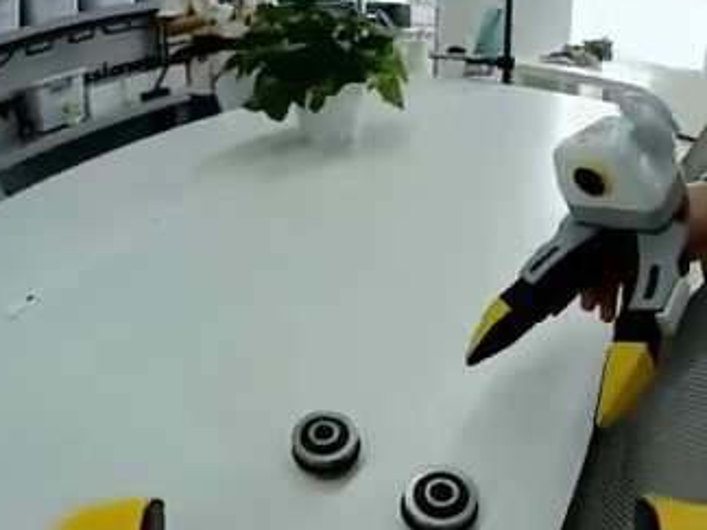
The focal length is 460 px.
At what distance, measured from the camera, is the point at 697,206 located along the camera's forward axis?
0.25 metres

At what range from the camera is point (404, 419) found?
30.4 cm

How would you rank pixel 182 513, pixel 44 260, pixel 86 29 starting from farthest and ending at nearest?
pixel 86 29
pixel 44 260
pixel 182 513

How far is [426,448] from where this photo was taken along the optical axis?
11.04 inches

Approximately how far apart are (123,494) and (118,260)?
14.17 inches

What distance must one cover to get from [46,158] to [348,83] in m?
2.02

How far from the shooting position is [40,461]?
0.28m

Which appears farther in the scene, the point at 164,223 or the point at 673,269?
the point at 164,223

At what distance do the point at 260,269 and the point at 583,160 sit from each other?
353 millimetres

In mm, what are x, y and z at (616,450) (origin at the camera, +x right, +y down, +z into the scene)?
(174, 125, 255)

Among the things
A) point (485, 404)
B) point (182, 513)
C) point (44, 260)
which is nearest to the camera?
point (182, 513)

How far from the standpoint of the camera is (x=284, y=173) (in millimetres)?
780

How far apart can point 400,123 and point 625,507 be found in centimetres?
98.5

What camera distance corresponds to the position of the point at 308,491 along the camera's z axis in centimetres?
25.7

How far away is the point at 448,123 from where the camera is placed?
105.7cm

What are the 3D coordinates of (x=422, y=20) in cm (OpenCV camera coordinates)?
(57.5, -232.0, 389.8)

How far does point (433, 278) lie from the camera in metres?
0.46

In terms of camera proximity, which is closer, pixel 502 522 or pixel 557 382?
pixel 502 522

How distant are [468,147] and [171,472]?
791 mm

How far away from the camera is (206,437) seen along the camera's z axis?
0.980 ft

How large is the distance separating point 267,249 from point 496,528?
397 millimetres

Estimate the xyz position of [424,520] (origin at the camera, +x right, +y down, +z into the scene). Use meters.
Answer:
(0.035, 0.137, 0.219)

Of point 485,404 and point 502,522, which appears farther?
point 485,404
